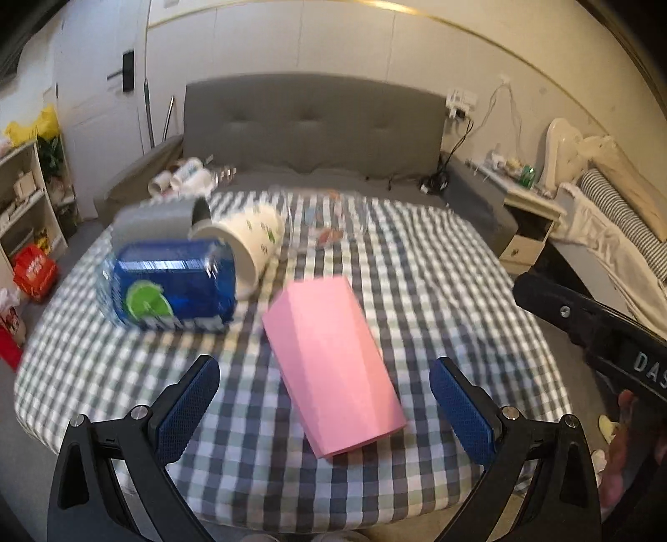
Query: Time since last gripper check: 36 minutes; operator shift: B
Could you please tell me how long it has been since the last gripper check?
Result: 36 minutes
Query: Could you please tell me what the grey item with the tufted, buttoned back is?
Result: A sofa
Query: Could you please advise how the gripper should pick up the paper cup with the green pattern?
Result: Grip it gently around its sides so that the thin wall isn't crushed.
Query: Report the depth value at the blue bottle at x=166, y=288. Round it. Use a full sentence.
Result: The camera's distance to the blue bottle at x=166, y=288 comes out to 15 cm.
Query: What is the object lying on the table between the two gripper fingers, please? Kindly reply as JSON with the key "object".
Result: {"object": "pink faceted block-like object"}
